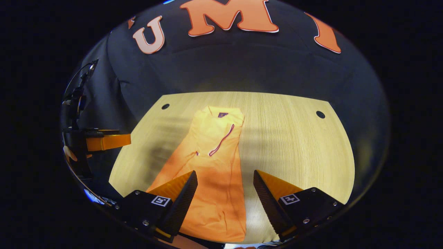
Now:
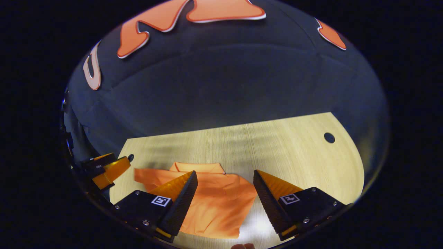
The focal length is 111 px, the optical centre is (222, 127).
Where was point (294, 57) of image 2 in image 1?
[292, 55]
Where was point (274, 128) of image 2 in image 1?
[278, 98]
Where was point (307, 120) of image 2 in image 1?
[303, 100]
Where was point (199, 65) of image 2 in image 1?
[238, 51]
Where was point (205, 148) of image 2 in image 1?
[230, 102]
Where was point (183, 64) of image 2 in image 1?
[230, 49]
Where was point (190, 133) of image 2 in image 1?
[220, 94]
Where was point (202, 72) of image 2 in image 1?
[239, 55]
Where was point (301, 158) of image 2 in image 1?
[292, 117]
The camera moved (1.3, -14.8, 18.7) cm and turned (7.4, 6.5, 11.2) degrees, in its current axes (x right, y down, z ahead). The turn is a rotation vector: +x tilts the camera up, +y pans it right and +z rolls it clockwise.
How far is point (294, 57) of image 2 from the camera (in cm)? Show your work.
Match in image 1: (292, 55)
Lens distortion: too large to triangulate
Estimated depth ≈ 16.9 cm
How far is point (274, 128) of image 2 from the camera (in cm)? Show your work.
Match in image 1: (278, 98)
Lens distortion: too large to triangulate
Estimated depth ≈ 35.7 cm
